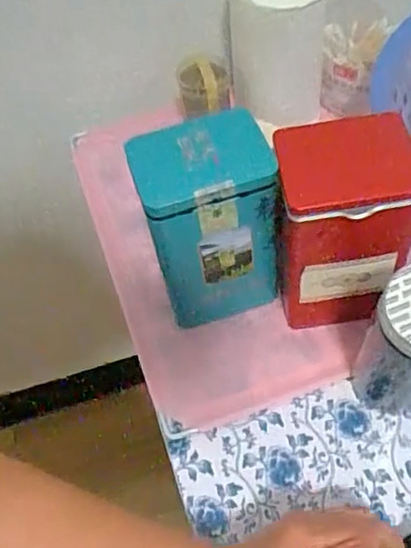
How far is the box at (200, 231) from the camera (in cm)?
41.2
